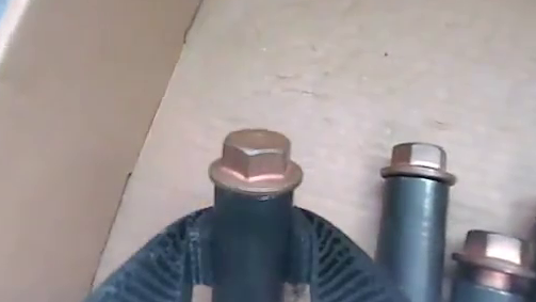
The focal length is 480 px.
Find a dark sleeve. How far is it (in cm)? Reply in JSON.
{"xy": [249, 271], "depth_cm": 11.0}
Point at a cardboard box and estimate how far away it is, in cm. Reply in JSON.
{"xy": [90, 89], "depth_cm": 13.9}
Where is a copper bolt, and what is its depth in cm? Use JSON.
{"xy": [256, 161], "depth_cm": 10.5}
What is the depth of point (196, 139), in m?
0.17
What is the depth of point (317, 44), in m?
0.17
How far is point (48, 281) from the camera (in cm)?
14.1
